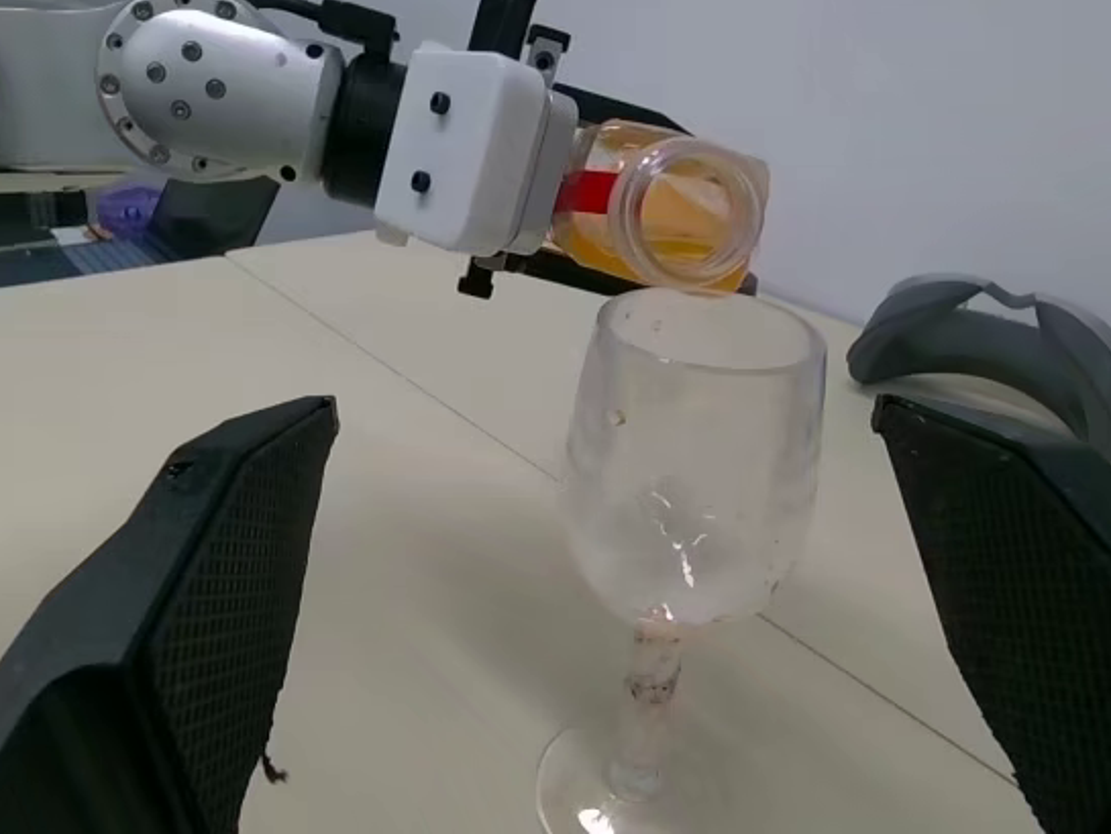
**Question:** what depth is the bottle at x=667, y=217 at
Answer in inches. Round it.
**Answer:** 8 in.

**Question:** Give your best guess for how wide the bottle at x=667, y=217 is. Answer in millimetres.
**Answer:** Best guess: 53 mm.

